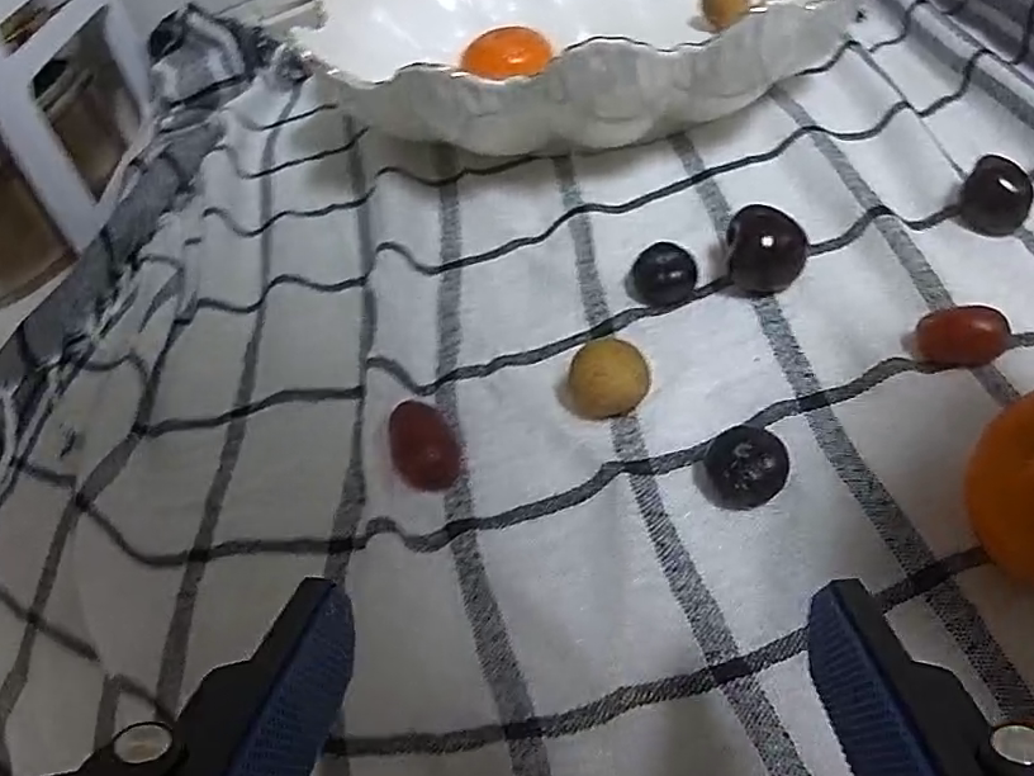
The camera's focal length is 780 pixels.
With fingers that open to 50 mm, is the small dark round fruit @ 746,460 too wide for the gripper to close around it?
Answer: No
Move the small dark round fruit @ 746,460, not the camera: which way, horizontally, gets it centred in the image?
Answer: left
